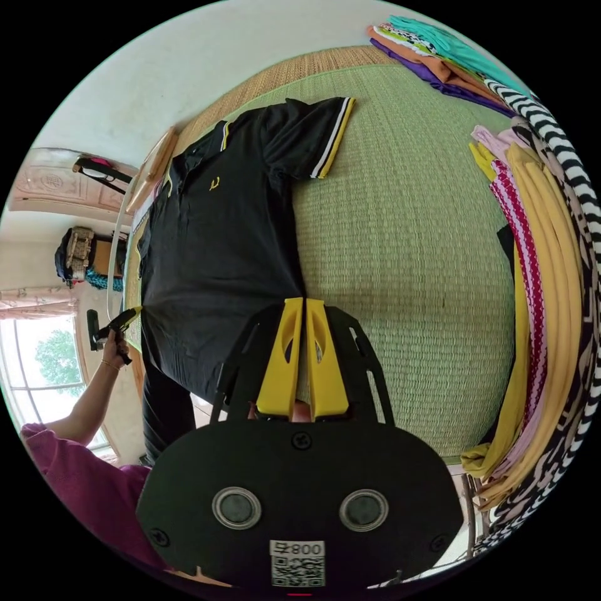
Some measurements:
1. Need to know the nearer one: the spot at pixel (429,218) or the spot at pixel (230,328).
spot at pixel (429,218)
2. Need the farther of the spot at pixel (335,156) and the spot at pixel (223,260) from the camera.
spot at pixel (223,260)
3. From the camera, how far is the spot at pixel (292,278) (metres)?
0.184
